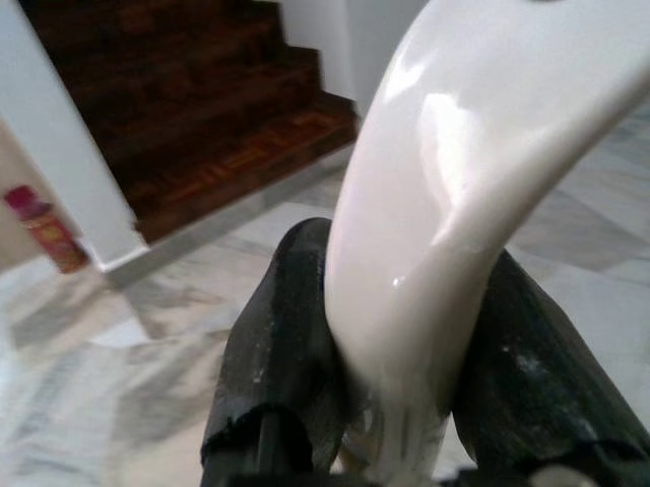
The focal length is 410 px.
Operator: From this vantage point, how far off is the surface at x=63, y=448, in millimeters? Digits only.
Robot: 871
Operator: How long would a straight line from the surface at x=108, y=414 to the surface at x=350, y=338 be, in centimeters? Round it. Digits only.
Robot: 105
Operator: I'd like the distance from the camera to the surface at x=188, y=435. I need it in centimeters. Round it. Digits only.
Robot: 85
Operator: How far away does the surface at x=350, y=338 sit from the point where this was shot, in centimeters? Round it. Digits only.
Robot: 6
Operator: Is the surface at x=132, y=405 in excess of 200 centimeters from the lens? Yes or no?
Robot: No
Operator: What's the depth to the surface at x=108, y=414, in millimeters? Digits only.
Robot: 912
